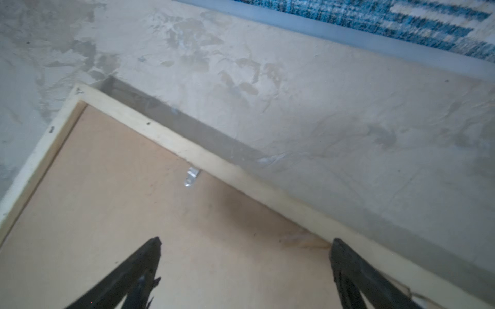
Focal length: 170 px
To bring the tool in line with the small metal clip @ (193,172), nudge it left.
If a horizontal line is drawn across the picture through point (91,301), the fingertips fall above it.
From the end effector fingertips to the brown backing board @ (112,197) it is 0.136 metres.
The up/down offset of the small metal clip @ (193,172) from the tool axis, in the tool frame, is 0.003 metres up.
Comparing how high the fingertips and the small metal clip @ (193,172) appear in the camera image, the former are lower.
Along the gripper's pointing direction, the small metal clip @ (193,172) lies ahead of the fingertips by 0.069 metres.
